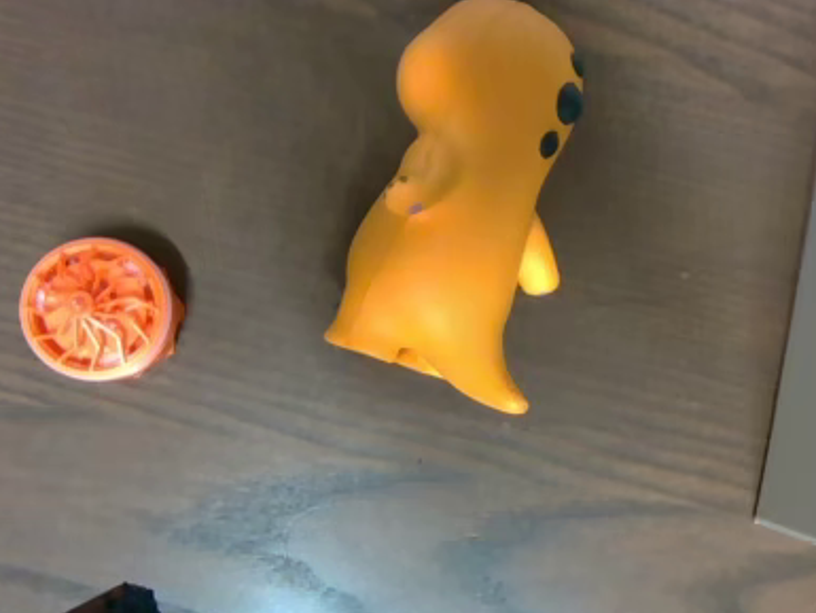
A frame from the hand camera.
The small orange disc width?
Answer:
52 millimetres.
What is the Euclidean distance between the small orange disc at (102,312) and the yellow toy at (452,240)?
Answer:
130 millimetres.
